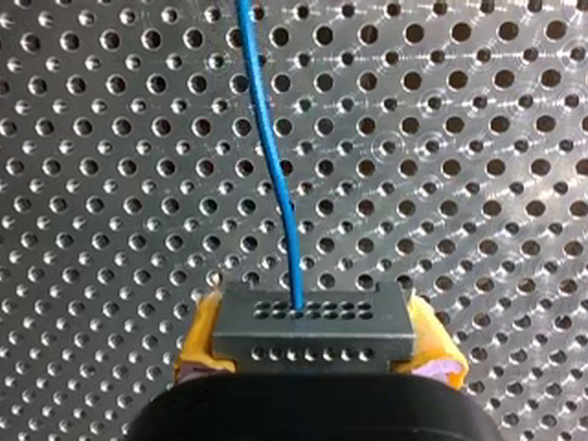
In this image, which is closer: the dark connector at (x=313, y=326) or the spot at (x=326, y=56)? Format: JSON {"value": "dark connector at (x=313, y=326)"}
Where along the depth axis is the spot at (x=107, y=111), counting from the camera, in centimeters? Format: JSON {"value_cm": 27.6}
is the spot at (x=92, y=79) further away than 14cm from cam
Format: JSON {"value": true}
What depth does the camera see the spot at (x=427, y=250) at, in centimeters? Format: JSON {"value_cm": 27.7}
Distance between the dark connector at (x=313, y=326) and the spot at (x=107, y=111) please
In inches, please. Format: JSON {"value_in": 8.0}
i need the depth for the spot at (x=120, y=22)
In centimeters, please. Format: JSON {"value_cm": 26.2}
